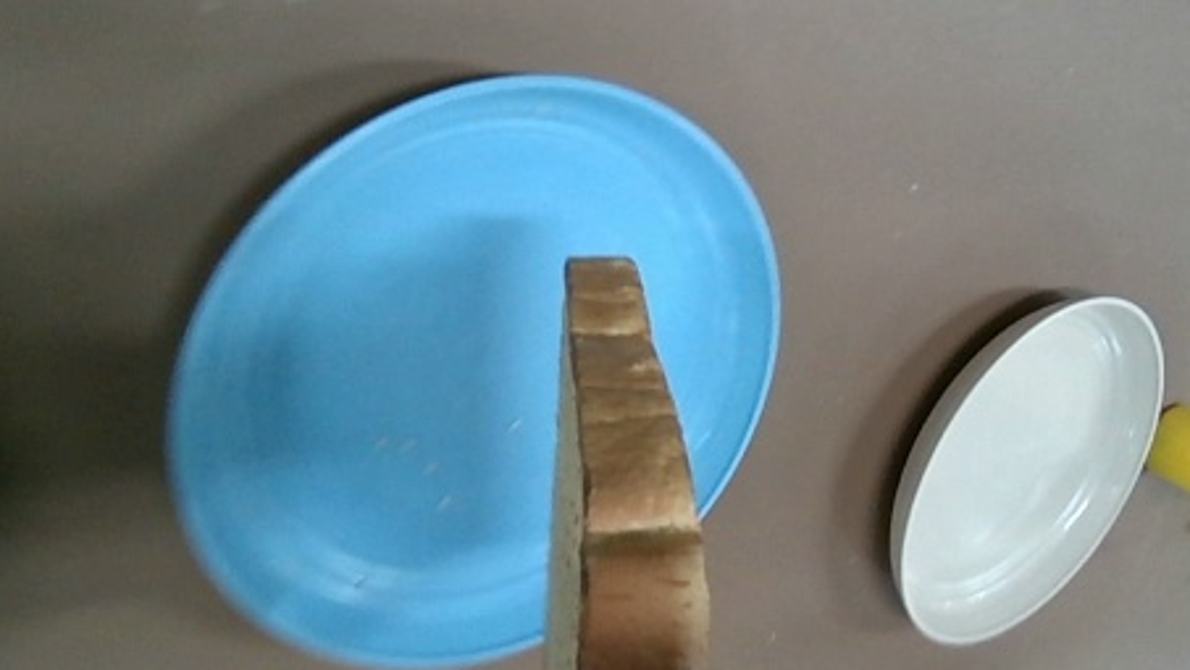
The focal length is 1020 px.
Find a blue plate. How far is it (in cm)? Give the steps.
Pixel: (361, 440)
Endpoints: (210, 571), (729, 160)
Span in the image = sqrt((729 - 210)^2 + (571 - 160)^2) = 662 px
True span: about 19.8 cm
Distance = focal length * true span / span in the image = 1020 * 19.8 / 662 = 30.5 cm
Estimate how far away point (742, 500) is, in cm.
43.7
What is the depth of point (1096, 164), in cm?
49.0
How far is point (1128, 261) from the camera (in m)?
0.541
